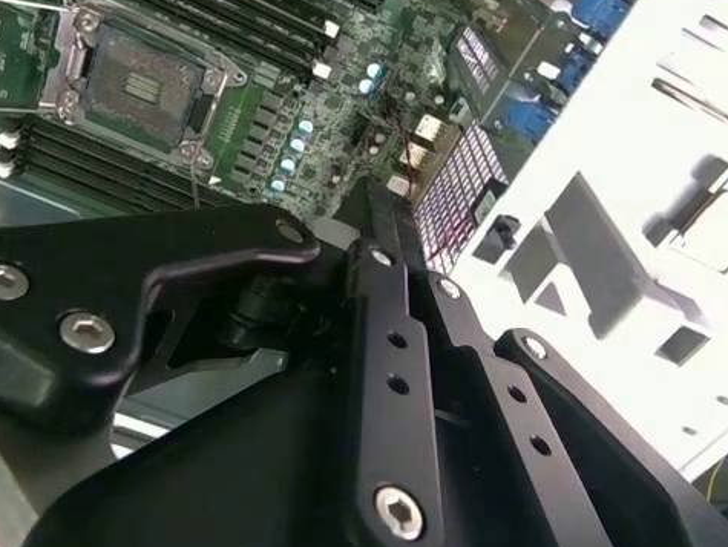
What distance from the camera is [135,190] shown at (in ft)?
1.200

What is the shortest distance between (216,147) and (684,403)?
1.364 ft

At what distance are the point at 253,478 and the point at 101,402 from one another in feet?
0.063

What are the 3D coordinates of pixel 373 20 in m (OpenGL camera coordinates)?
(0.005, 0.133, -0.313)

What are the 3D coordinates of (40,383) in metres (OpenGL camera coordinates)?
(-0.035, -0.012, -0.063)

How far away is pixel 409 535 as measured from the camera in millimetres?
63

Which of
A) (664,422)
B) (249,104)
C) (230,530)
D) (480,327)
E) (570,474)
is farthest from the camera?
(664,422)

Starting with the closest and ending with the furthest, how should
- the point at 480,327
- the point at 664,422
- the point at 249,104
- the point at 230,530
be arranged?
1. the point at 230,530
2. the point at 480,327
3. the point at 249,104
4. the point at 664,422

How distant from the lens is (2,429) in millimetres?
65

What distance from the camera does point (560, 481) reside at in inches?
3.13

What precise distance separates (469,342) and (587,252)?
22.8 cm

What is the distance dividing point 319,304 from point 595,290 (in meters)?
0.212

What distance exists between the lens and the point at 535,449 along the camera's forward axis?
8.7 centimetres

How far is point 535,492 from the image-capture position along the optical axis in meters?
0.075

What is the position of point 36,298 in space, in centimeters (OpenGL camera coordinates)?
(-3.9, -0.3, -7.0)

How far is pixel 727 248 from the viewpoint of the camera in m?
0.393

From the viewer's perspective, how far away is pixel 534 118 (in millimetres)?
215

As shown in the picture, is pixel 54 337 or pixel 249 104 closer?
pixel 54 337

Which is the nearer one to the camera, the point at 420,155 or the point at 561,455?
the point at 561,455

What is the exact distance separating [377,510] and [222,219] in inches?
2.32

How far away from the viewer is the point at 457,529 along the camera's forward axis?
0.075 meters

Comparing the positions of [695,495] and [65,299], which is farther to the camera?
[695,495]

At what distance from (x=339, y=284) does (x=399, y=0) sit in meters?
0.241
